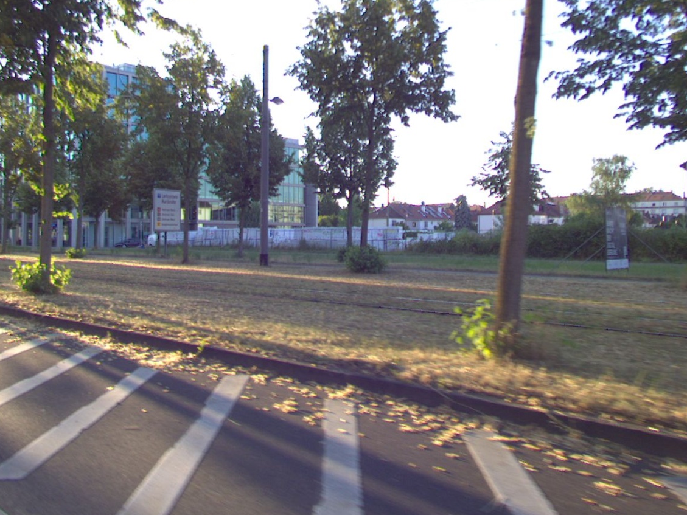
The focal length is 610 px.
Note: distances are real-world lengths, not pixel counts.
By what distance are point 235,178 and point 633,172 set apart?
5355cm

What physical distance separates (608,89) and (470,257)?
27.7 metres

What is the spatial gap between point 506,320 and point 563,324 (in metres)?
0.83

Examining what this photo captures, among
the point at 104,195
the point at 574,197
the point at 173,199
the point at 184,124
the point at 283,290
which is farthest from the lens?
the point at 574,197

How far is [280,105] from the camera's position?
24.6 m

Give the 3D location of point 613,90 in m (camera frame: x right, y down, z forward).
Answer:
(6.92, -4.19, 15.77)

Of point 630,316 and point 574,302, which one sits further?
point 574,302

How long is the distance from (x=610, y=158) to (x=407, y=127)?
63659 mm

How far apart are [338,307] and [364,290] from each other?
347 cm

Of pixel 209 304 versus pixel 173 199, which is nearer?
pixel 209 304

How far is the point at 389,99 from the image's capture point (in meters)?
22.4

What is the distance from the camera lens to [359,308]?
11.1m

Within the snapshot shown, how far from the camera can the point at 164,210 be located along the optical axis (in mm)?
43773

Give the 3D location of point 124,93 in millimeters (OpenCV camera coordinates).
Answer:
(-9412, -6824, 25199)

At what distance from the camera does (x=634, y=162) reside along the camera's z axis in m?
75.3

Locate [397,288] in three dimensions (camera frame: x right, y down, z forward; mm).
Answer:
(1316, 741, 15369)

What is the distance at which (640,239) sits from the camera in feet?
120

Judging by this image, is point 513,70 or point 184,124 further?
point 184,124

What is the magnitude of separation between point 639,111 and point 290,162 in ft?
101

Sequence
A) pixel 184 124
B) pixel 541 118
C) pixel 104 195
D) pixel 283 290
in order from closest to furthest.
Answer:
pixel 541 118
pixel 283 290
pixel 184 124
pixel 104 195

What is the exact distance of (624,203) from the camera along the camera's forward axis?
250 feet

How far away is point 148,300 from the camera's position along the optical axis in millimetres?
12089

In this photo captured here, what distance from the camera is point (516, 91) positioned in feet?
19.8
